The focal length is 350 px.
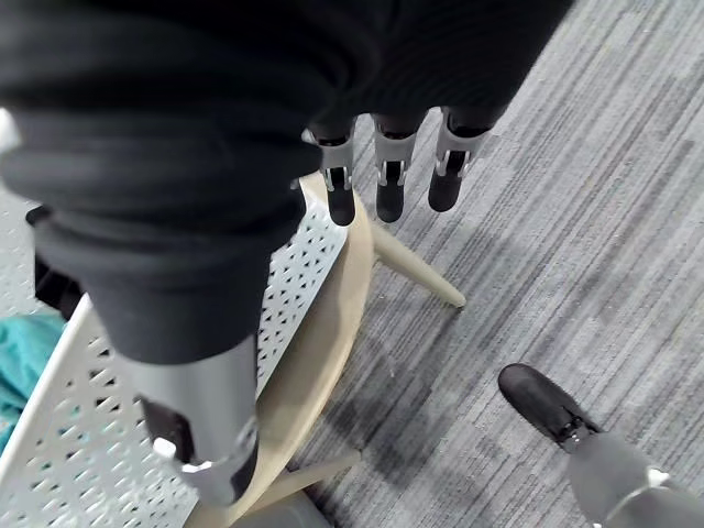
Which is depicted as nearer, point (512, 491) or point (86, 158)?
point (86, 158)

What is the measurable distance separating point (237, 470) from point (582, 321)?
0.586 meters

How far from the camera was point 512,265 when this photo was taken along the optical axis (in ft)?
1.859

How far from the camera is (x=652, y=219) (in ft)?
1.689

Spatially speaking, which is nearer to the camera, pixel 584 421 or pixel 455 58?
pixel 455 58

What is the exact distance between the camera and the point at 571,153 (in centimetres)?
57.4

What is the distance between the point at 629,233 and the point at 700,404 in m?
0.248

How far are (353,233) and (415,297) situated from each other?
0.413 m

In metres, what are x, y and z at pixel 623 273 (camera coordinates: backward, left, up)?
(-0.516, -0.427, 0.011)

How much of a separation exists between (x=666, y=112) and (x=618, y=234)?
0.212 meters

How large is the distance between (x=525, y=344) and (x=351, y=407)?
1.000 feet

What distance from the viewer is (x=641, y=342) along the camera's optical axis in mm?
494

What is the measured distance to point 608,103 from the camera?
0.570m

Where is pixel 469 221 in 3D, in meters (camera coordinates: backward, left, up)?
(-0.611, -0.235, 0.104)

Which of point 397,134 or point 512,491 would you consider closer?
point 397,134

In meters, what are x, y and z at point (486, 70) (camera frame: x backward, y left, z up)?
(-0.067, -0.029, 0.040)

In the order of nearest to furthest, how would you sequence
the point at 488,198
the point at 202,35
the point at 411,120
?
the point at 202,35, the point at 411,120, the point at 488,198

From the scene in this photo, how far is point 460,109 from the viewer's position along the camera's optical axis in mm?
98

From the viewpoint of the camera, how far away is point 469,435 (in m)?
0.544

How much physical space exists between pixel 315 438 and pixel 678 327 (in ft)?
1.912

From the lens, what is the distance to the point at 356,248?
0.224m

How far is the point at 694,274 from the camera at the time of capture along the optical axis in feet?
1.596

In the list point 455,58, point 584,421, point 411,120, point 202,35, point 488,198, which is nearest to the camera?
point 202,35
